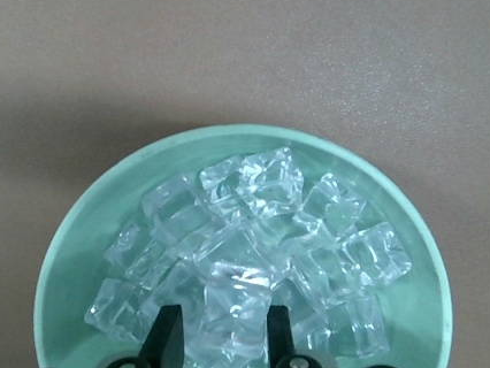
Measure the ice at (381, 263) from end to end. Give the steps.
True size: about 2.1 cm
Edges: (363, 230), (391, 281)
Apparent size = sqrt((391 - 363)^2 + (281 - 230)^2) = 58 px
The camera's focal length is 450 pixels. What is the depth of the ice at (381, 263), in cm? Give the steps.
Distance = focal length * true size / apparent size = 450 * 2.1 / 58 = 16.3 cm
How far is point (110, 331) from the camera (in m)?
0.169
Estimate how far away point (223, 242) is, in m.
0.169
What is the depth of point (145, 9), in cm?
17.9
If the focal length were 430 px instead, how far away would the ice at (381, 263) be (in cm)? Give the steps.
Distance = focal length * true size / apparent size = 430 * 2.1 / 58 = 15.6 cm
